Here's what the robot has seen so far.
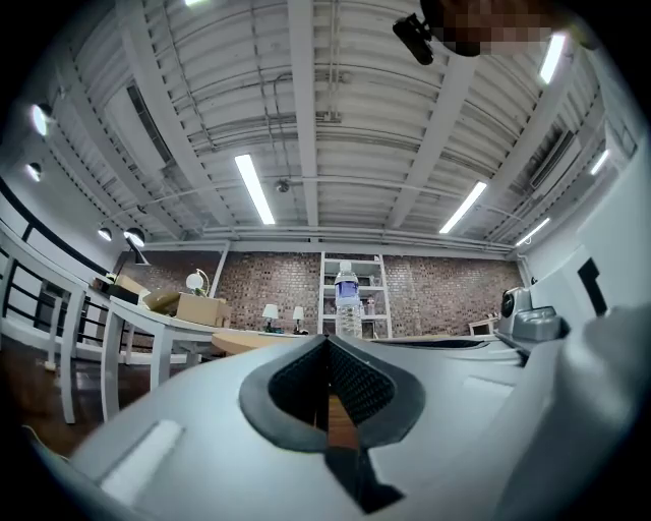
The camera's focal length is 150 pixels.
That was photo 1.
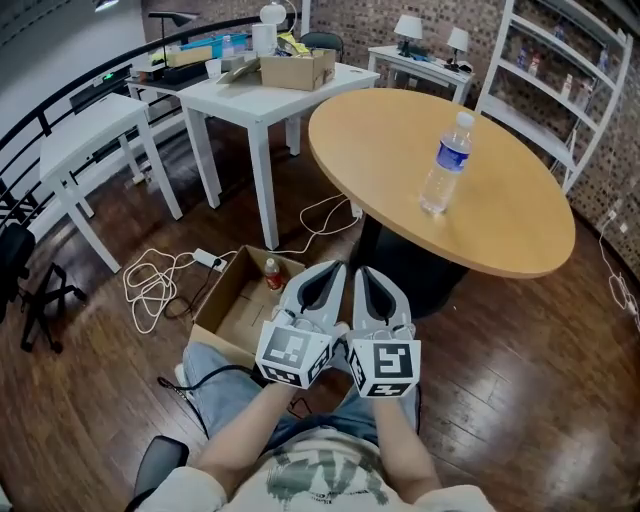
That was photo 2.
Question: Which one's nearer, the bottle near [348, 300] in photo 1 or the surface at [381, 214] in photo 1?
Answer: The bottle near [348, 300] in photo 1 is the nearer one.

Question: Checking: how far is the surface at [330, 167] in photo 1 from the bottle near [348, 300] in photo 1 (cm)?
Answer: Just about 232 cm.

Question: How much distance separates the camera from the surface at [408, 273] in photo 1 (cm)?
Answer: Around 304 cm.

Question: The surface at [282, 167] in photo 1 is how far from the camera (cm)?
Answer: Estimated at 213 cm.

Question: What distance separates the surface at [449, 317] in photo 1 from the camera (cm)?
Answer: Approximately 255 cm.

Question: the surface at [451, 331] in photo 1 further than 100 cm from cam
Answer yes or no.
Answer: Yes

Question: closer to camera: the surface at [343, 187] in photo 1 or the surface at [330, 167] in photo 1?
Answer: The surface at [330, 167] in photo 1, by the look of it.

